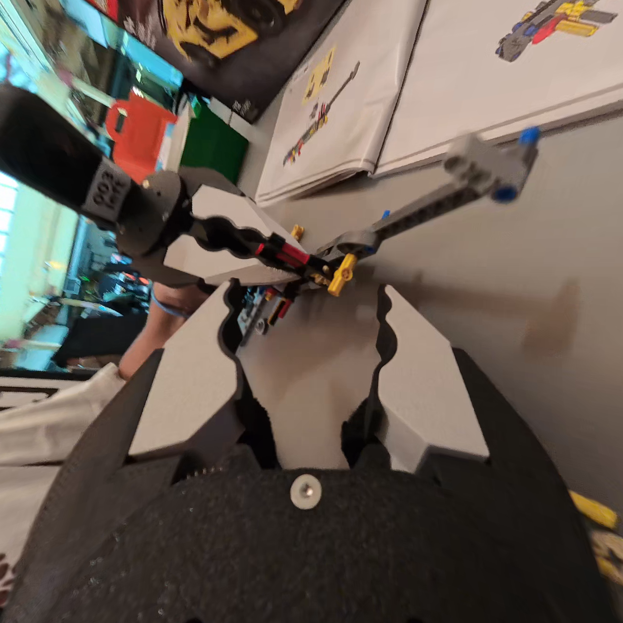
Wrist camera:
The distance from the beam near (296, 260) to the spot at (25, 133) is 6 in.
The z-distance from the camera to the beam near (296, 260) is 6 in.
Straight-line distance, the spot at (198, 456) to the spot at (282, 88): 21 in.
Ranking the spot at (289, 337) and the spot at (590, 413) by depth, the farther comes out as the spot at (289, 337).
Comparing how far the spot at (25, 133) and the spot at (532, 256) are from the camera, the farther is the spot at (25, 133).
